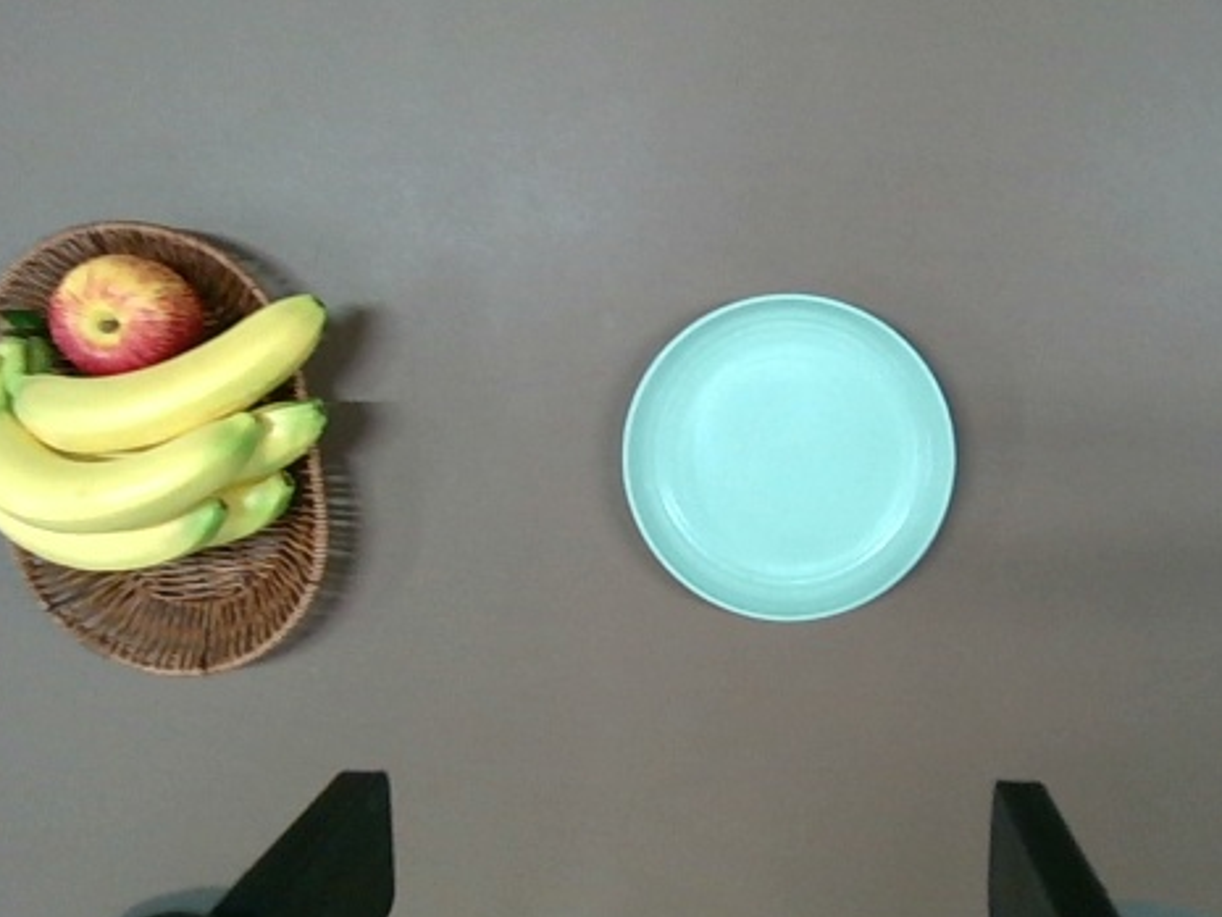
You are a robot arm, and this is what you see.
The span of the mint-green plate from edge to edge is 0.20m.
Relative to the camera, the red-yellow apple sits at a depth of 0.56m.
